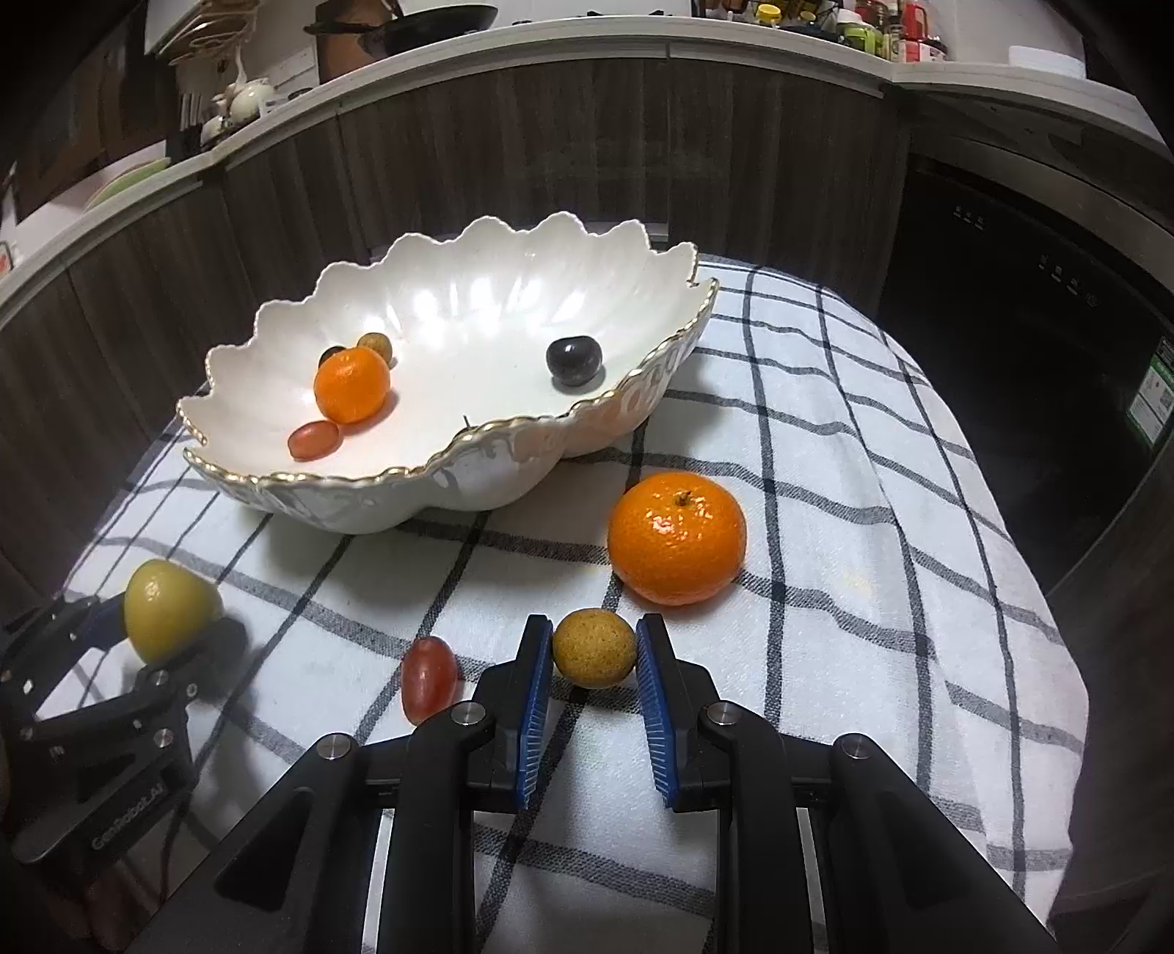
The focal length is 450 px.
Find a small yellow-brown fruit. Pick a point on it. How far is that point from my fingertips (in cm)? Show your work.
Where the fingertips would meet: at (598, 631), depth ~ 12.9 cm
Small yellow-brown fruit: at (593, 646), depth ~ 10.4 cm
Ahead = object depth - fingertip depth = 10.4 - 12.9 = -2.5 cm
Right of the fingertips ~ -0.1 cm
Down from the fingertips ~ -0.3 cm
Total distance = sqrt(ahead**2 + right**2 + down**2) = sqrt((-2.5)**2 + (-0.1)**2 + (-0.3)**2) = 2.5 cm
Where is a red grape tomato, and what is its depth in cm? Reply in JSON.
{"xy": [428, 676], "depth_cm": 12.4}
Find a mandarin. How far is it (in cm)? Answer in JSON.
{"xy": [352, 384], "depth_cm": 20.4}
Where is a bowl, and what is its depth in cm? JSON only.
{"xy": [456, 478], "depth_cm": 12.3}
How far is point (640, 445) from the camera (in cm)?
20.7
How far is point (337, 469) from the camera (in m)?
0.199
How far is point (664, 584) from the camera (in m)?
0.136
